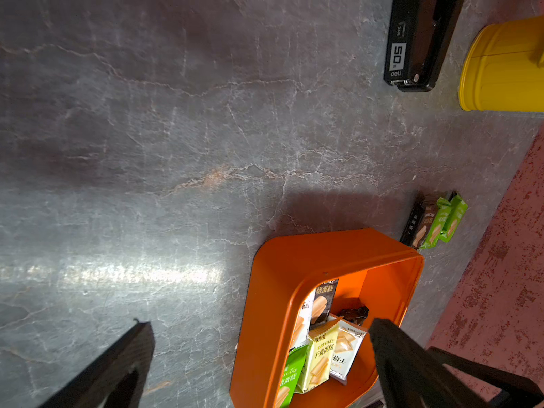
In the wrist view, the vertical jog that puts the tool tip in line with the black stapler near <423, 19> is 126 mm up.
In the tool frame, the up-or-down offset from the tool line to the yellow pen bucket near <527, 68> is 97 mm up.
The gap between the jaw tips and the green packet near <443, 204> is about 382 mm.
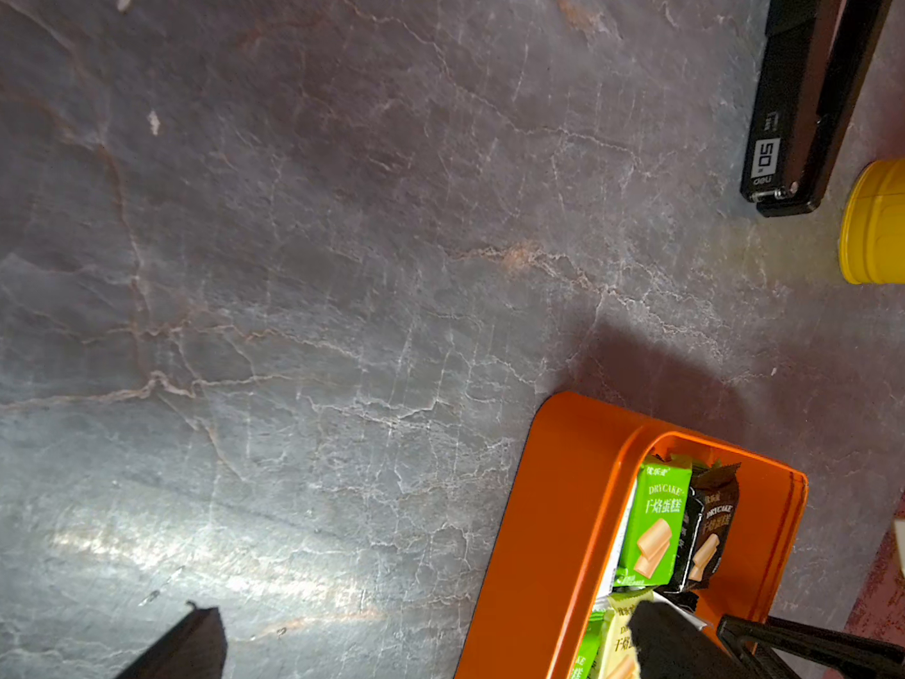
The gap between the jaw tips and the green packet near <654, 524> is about 197 mm.
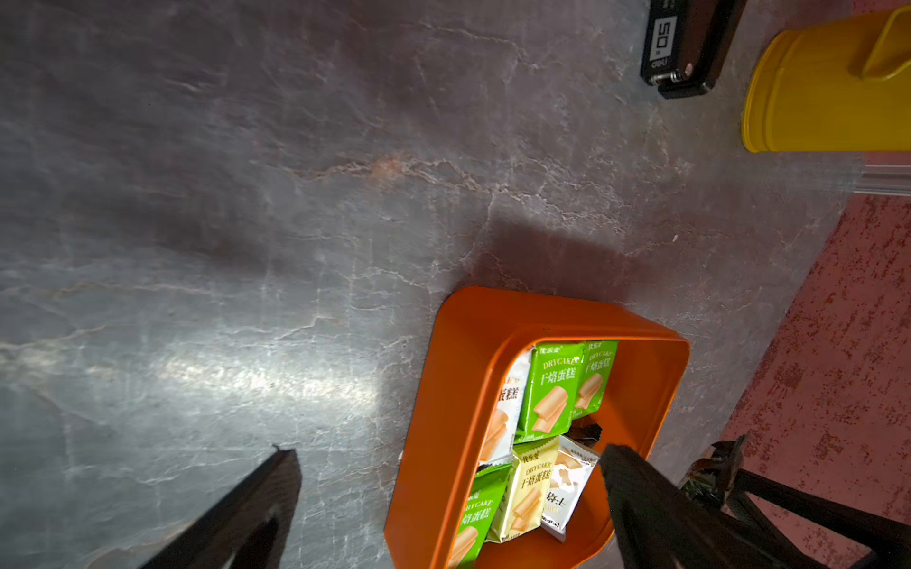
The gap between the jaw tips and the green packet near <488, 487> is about 134 mm.
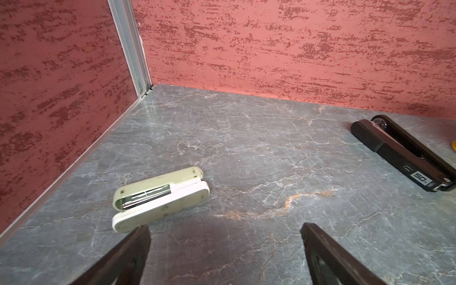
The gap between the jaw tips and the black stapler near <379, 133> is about 350 mm.
